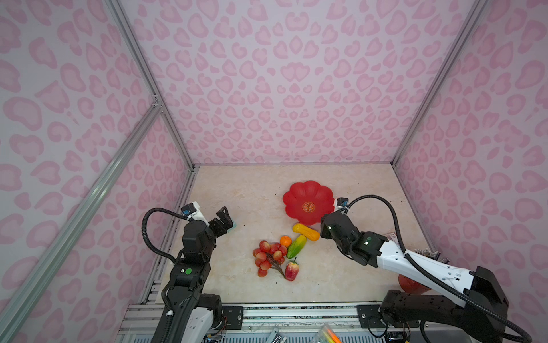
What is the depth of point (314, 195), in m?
1.08
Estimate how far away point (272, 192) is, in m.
1.11
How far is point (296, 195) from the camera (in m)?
1.07
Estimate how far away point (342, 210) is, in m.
0.69
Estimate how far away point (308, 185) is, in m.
1.08
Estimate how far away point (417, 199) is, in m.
1.09
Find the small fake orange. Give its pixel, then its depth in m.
(285, 241), 0.891 m
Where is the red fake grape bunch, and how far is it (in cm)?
(270, 255), 85.6 cm
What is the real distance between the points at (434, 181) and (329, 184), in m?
0.47
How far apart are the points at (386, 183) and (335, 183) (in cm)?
27.0
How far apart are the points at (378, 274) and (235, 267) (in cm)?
57.1
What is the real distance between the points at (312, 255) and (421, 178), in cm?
67.4
